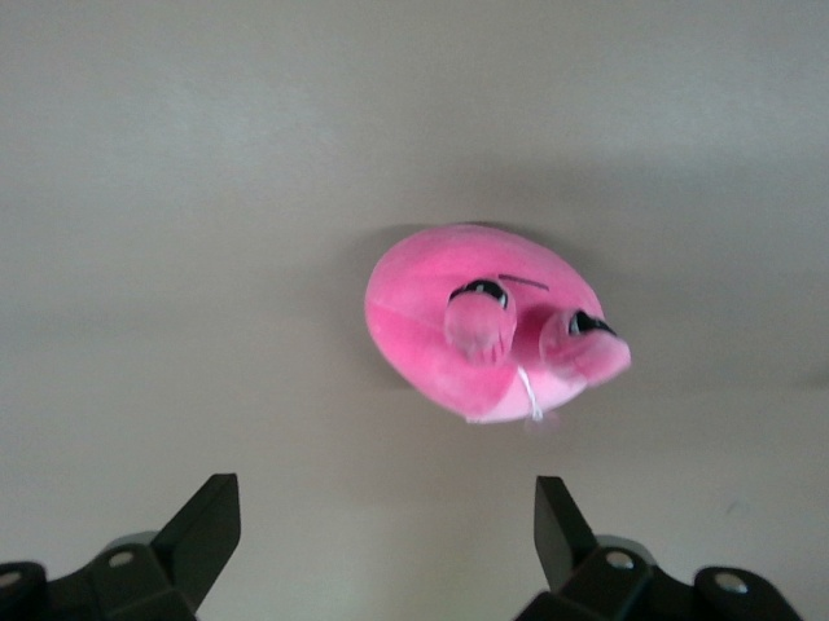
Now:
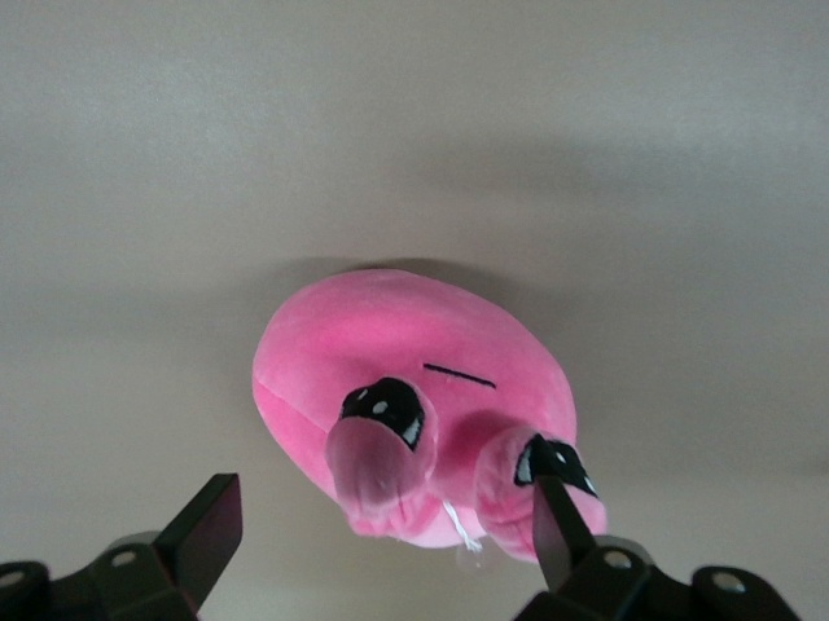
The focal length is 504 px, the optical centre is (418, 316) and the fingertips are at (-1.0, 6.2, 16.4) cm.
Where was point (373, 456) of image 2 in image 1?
[482, 311]
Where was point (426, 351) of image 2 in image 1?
[500, 267]
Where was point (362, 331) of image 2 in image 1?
[454, 257]
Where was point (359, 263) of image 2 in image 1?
[437, 225]
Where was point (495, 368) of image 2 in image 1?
[547, 278]
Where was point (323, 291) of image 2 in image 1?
[418, 239]
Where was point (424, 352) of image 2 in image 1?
[498, 268]
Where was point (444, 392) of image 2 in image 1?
[515, 292]
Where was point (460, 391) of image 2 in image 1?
[525, 292]
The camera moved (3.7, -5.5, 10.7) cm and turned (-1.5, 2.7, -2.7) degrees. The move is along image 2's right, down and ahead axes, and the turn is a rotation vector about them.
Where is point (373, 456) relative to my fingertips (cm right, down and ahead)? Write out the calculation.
In image 1: (482, 311)
Lens distortion: small
With the camera's turn undone = (482, 311) rotated by (1.5, -2.7, 2.7) degrees = (459, 300)
Parallax in y = 300 - 456 = -156 px
Pixels from centre = 300 - 316 = -16 px
Depth = (focal length * move down - pixels from centre * move ahead) / parallax = (504 * (-5.5) - (-16) * 10.7) / (-156) = (-2772 - (-171.2)) / (-156) = -2600.8 / (-156) = 16.7 cm
Right of the camera = (x - centre x) * depth / focal length = (373 - 418) * 16.7 / 504 = -1.5 cm
Down from the camera = (y - centre y) * depth / focal length = (456 - 316) * 16.7 / 504 = 4.6 cm
From the fingertips = (right, down, depth) - fingertips = (-1.5, 4.6, 16.7) - (-1.0, 6.2, 16.4) = (-0.5, -1.6, 0.3) cm
Between the fingers? maybe
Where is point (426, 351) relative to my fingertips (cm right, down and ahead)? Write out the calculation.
In image 1: (500, 267)
Lens distortion: small
With the camera's turn undone = (500, 267) rotated by (1.5, -2.7, 2.7) degrees = (479, 257)
Parallax in y = 257 - 351 = -94 px
Pixels from centre = 257 - 316 = -59 px
Depth = (focal length * move down - pixels from centre * move ahead) / parallax = (504 * (-5.5) - (-59) * 10.7) / (-94) = (-2772 - (-631.3)) / (-94) = -2140.7 / (-94) = 22.8 cm
Right of the camera = (x - centre x) * depth / focal length = (426 - 418) * 22.8 / 504 = 0.4 cm
Down from the camera = (y - centre y) * depth / focal length = (351 - 316) * 22.8 / 504 = 1.6 cm
From the fingertips = (right, down, depth) - fingertips = (0.4, 1.6, 22.8) - (-1.0, 6.2, 16.4) = (1.4, -4.6, 6.4) cm
Between the fingers? no
